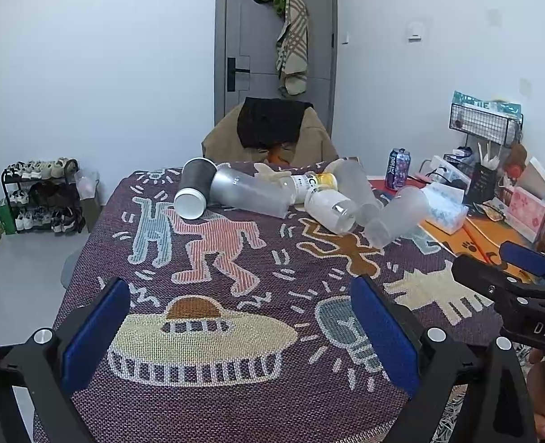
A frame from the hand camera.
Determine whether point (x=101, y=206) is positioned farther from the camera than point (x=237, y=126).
Yep.

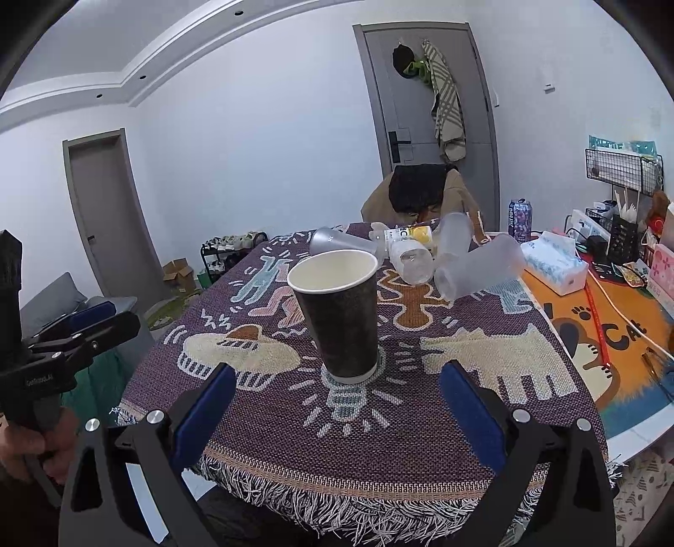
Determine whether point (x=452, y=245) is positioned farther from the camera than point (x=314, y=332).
Yep.

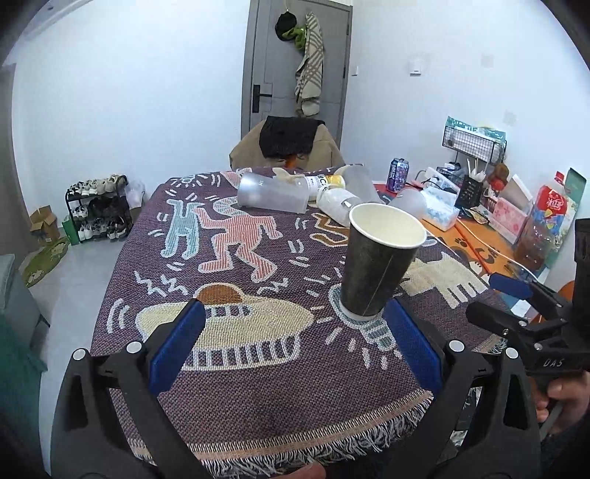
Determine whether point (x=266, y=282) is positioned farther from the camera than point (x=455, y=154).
Nope.

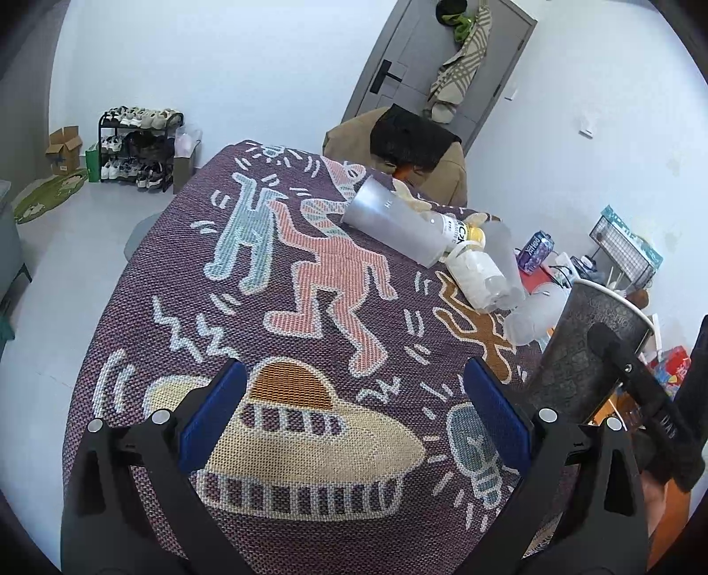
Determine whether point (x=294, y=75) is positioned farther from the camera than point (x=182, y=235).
Yep.

